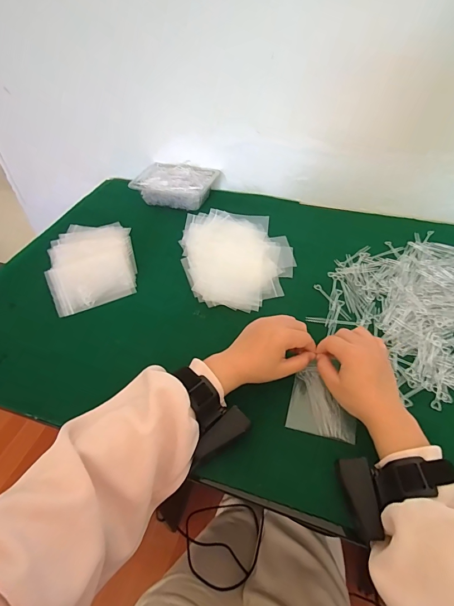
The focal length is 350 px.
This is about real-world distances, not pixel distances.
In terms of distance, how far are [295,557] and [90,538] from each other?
37.6 cm

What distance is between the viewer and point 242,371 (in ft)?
1.364

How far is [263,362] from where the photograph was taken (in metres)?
0.418

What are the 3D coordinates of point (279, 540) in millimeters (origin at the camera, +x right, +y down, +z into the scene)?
(84, 379, 557)

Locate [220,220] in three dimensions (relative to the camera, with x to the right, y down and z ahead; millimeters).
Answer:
(-14, -161, 679)

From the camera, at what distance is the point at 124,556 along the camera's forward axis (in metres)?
0.346

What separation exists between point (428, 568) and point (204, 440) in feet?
0.726

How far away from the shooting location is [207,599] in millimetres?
492

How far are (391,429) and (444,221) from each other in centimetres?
52.9

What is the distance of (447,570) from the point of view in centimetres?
26.8

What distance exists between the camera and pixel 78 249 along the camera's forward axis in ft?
1.996

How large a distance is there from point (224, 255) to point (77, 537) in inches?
17.76

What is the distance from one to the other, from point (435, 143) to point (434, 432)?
0.585m

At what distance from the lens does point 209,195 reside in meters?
0.795

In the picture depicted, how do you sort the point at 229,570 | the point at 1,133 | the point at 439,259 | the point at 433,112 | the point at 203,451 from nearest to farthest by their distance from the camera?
the point at 203,451
the point at 229,570
the point at 439,259
the point at 433,112
the point at 1,133

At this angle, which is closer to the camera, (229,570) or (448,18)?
(229,570)

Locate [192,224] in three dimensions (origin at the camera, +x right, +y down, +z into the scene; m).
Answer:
(-0.067, -0.153, 0.683)

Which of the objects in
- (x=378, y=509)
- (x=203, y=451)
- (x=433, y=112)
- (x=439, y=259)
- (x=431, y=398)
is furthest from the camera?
(x=433, y=112)

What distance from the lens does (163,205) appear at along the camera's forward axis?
77.7 cm

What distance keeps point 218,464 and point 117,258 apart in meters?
0.389

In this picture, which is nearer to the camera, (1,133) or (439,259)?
(439,259)

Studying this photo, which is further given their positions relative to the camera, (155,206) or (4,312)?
(155,206)

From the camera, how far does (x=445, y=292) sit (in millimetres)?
547
